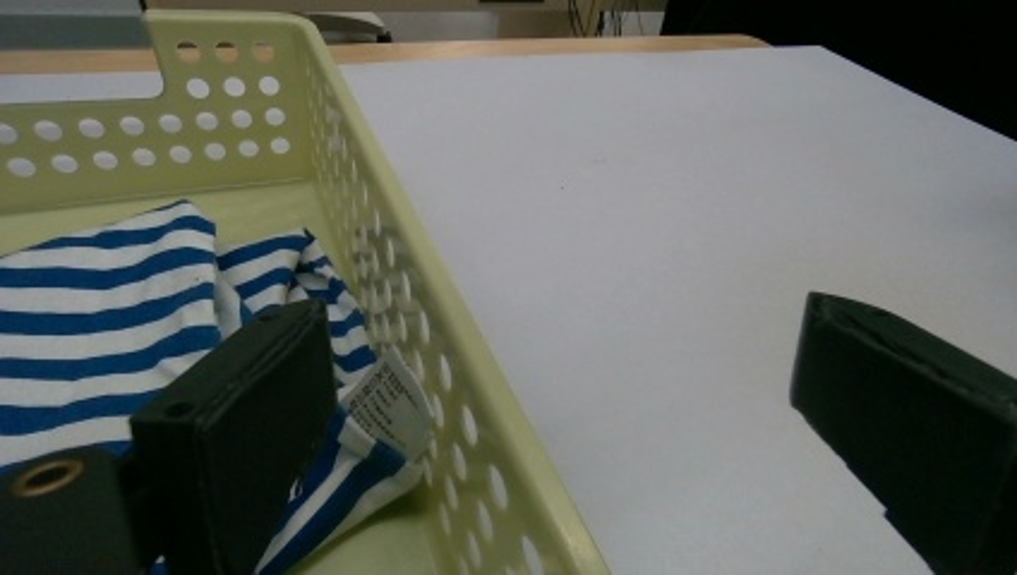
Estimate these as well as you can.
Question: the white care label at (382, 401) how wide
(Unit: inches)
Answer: 1.0 in

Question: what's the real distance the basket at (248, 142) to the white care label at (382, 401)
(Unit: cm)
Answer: 18.2 cm

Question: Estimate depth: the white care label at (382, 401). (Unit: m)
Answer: 0.149 m

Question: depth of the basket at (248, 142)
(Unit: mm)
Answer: 262 mm

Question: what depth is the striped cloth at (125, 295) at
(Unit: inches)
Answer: 7.2 in

